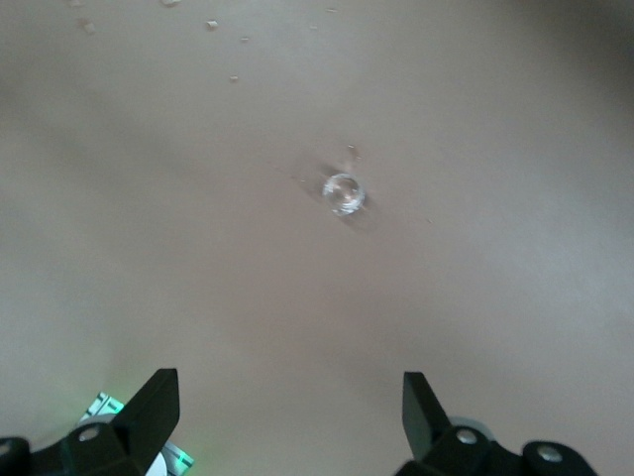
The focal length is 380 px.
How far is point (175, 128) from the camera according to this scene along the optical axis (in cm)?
52.7

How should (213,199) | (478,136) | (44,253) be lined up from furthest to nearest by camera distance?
1. (44,253)
2. (213,199)
3. (478,136)

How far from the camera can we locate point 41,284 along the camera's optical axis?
603 mm

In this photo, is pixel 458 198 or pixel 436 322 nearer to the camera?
pixel 458 198

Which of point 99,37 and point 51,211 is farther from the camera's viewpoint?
point 51,211

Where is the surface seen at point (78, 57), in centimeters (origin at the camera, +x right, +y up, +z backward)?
(-33.0, 25.0, -52.0)

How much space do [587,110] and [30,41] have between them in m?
0.74

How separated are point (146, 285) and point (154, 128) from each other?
0.765 feet

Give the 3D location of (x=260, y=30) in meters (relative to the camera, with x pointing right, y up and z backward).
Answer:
(-0.076, 0.269, -0.489)

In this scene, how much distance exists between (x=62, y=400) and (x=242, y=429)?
12.38 inches

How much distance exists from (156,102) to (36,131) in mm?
190

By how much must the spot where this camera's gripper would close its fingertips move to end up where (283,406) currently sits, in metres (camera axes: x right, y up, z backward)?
(-0.046, -0.204, -0.442)

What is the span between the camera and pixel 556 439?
1.868ft

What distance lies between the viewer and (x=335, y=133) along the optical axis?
50.7 cm

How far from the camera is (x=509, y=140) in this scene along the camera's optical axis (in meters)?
0.49

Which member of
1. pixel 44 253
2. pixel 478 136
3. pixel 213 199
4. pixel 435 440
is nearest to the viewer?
pixel 435 440

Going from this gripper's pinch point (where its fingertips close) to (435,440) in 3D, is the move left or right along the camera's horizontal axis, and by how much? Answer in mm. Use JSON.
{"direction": "right", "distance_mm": 45}

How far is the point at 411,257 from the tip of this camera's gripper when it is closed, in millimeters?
395

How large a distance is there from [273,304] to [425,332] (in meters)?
0.23

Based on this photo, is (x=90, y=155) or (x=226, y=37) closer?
(x=226, y=37)

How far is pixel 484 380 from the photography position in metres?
0.56

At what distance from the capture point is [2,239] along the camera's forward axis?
592mm

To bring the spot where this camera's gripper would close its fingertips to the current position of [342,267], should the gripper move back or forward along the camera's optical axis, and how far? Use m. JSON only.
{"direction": "forward", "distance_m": 0.382}

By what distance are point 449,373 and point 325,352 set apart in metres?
0.18

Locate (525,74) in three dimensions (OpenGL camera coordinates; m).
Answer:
(0.254, 0.203, -0.468)

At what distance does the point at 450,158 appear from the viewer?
1.636 ft

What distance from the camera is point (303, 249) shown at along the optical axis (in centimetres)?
54.6
